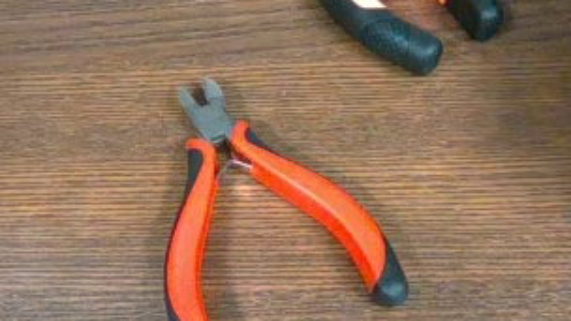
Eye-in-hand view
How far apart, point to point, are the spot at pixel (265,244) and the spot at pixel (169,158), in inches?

about 2.0 in

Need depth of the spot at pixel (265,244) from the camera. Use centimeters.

about 20.5 cm

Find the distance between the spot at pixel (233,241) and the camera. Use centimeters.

about 20.6 cm

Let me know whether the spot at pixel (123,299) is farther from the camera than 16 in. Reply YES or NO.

NO

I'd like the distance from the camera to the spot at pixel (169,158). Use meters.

about 0.224 m

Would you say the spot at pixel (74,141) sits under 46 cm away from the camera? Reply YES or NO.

YES

